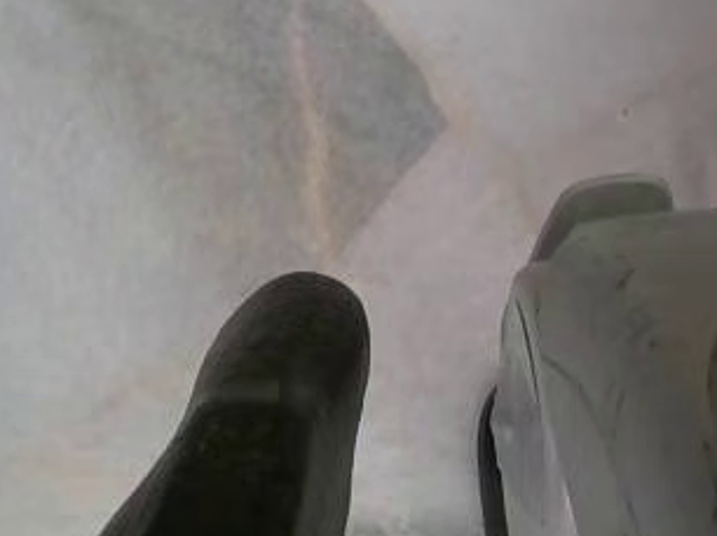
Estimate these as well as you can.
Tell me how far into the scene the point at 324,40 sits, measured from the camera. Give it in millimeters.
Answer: The depth is 590 mm.
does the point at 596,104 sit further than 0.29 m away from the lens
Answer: yep
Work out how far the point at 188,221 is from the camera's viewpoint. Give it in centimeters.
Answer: Depth: 59.2 cm.
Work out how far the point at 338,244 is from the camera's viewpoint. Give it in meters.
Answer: Maybe 0.580 m.
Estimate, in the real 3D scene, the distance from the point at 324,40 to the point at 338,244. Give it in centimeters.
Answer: The distance is about 12.4 cm.
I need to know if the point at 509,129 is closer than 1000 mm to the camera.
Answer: yep
